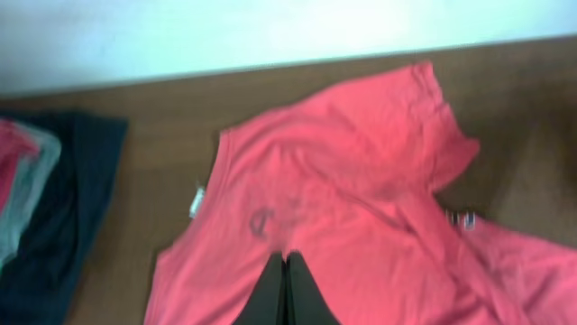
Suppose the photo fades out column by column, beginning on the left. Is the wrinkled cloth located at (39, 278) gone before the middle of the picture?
yes

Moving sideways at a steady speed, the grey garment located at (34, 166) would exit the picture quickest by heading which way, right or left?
left

